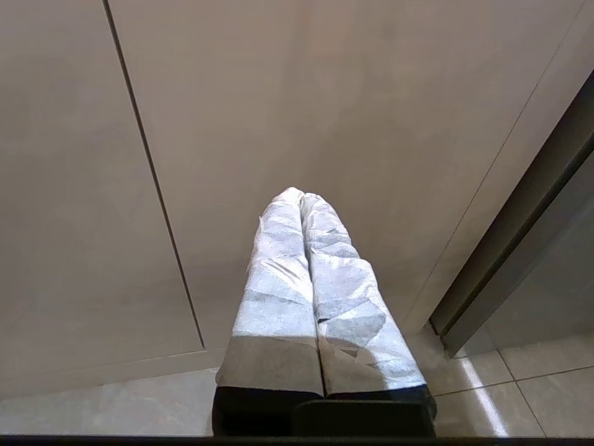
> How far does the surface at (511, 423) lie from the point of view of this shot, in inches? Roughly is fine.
It's roughly 37 inches from the lens.
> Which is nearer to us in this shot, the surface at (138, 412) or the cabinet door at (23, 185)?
The cabinet door at (23, 185) is nearer the lens.
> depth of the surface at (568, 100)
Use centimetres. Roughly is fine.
That's 54 centimetres.
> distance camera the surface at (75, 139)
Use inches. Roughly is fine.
16 inches from the camera.
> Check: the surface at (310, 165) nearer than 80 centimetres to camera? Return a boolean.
True
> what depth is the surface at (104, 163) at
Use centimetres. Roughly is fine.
It's roughly 44 centimetres from the lens.
